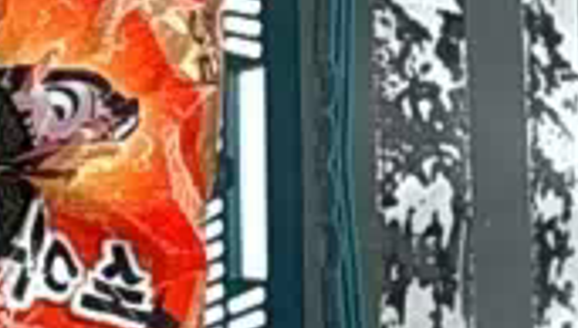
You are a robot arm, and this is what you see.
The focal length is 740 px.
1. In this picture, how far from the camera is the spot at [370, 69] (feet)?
I'd estimate 5.7 feet.
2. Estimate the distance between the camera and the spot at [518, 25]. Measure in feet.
Close to 7.4 feet.
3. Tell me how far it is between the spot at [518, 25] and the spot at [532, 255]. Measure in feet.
approx 2.3 feet
